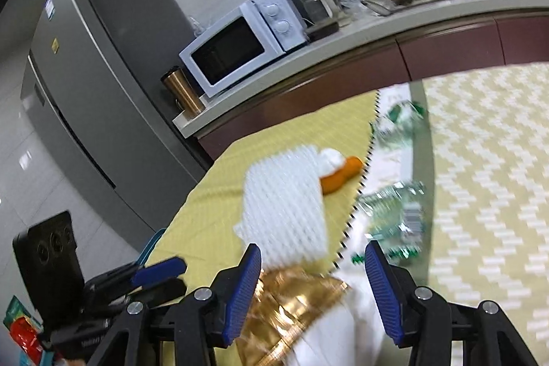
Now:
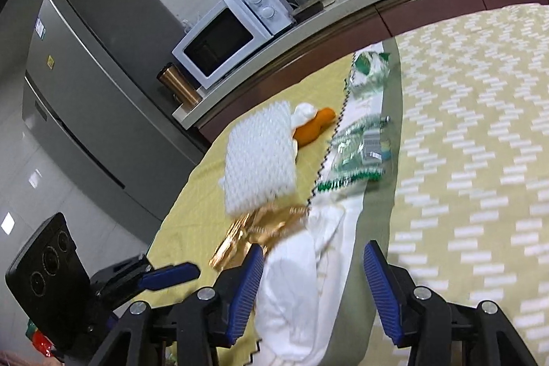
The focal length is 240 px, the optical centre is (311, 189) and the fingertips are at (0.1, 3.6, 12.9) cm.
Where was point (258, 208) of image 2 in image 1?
[283, 270]
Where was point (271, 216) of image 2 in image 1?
[301, 285]
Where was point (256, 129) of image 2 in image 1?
[280, 176]
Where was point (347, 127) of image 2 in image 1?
[380, 189]
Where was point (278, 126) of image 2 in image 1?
[307, 178]
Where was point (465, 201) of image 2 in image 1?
[494, 288]
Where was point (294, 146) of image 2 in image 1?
[324, 203]
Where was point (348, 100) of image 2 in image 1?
[373, 148]
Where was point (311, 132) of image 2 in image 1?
[335, 181]
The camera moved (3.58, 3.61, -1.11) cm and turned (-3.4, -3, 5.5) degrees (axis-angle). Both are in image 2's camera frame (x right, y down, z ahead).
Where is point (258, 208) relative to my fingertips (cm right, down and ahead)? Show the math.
Match in image 1: (283, 270)
Lens distortion: small
With the camera's turn undone = (283, 270) rotated by (3.4, 3, -5.5) degrees = (303, 256)
Parallax in y = 256 - 208 = 48 px
Pixels from centre = 256 - 189 = 67 px
Depth = (focal length * move down - pixels from centre * move ahead) / parallax = (240 * 3.61 - 67 * (-1.11)) / 48 = (866.4 - (-74.37)) / 48 = 940.77 / 48 = 19.6 cm
Right of the camera: about -4.4 cm
Down from the camera: about 1.7 cm
From the fingertips = (right, down, depth) - fingertips = (-4.4, 1.7, 19.6) - (0.1, 3.6, 12.9) = (-4.5, -1.9, 6.7) cm
Would closing now pinch that exact spot? no
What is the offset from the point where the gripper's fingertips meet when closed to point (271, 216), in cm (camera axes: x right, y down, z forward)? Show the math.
Match in image 1: (301, 285)
Lens distortion: too large to triangulate
Estimated depth: about 17.1 cm
Right of the camera = (x - centre x) * depth / focal length = (271 - 311) * 17.1 / 240 = -2.9 cm
Down from the camera = (y - centre y) * depth / focal length = (216 - 189) * 17.1 / 240 = 1.9 cm
From the fingertips = (right, down, depth) - fingertips = (-2.9, 1.9, 17.1) - (0.1, 3.6, 12.9) = (-3.0, -1.7, 4.2) cm
Would closing now pinch that exact spot? no
